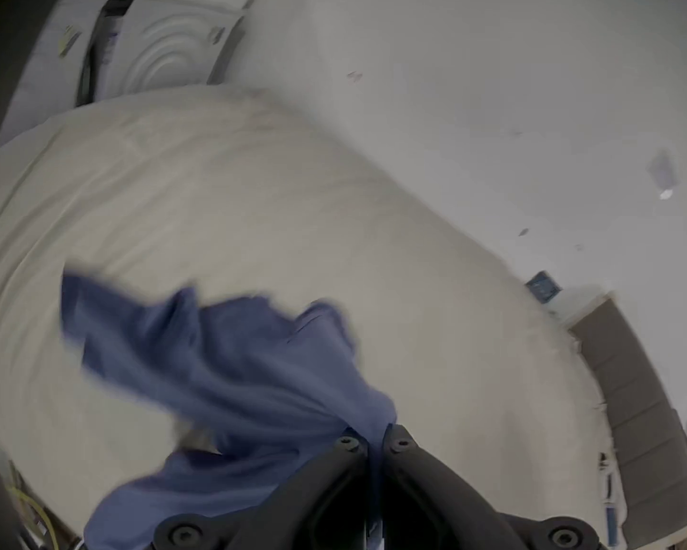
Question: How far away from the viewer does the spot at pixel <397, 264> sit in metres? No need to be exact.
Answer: Close to 0.55 meters.

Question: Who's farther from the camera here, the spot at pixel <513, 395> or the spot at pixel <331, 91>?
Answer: I'd go with the spot at pixel <331, 91>.

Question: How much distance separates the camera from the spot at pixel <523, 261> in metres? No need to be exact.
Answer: 1.08 meters from the camera.

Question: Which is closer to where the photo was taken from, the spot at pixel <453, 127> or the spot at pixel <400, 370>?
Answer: The spot at pixel <400, 370> is nearer.

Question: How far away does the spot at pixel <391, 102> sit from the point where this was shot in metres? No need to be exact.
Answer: 0.94 meters, roughly.

